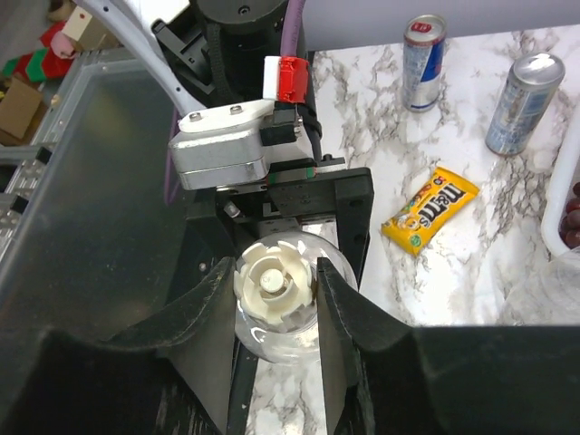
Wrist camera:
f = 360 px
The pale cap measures 30 mm across.
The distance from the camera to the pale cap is 134 mm.
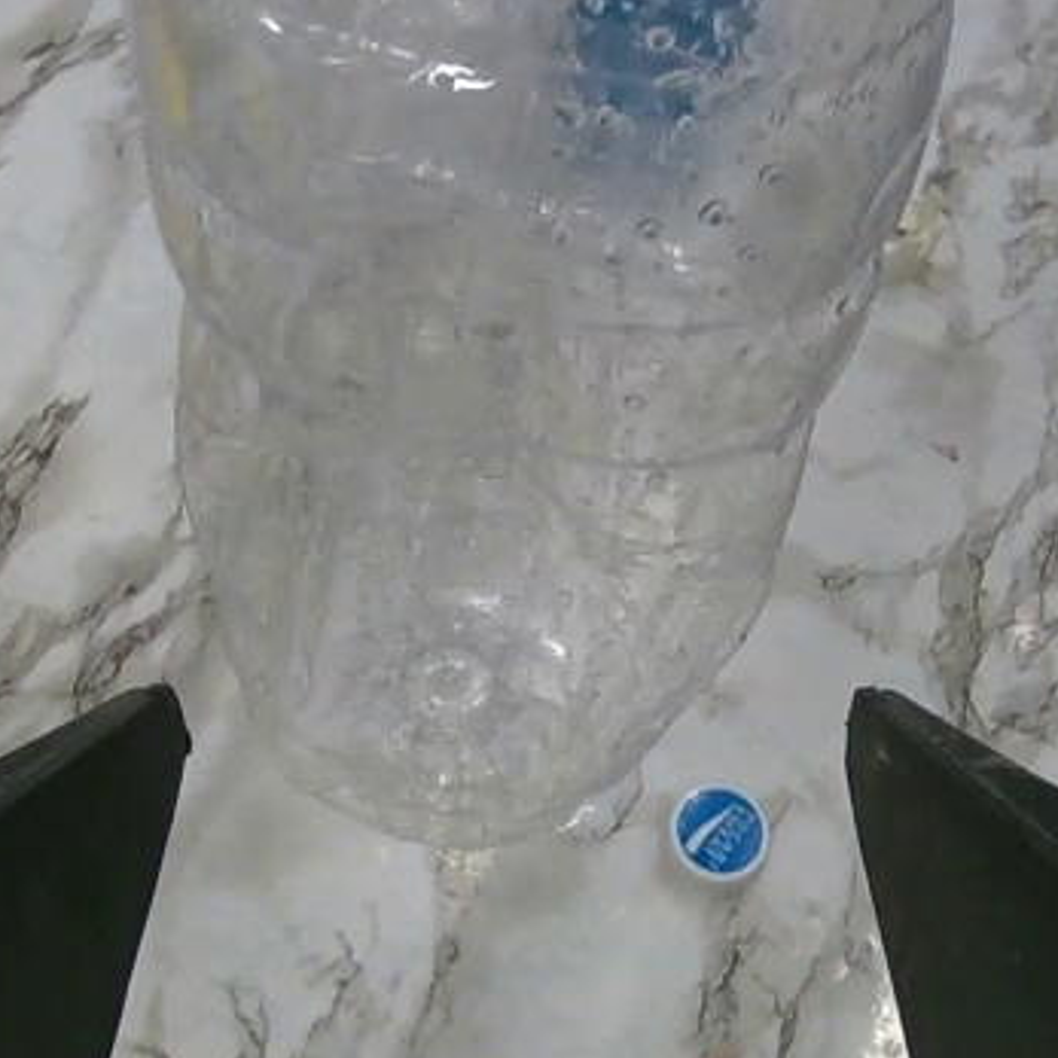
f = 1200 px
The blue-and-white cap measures 28 mm across.
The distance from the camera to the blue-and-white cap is 339 mm.
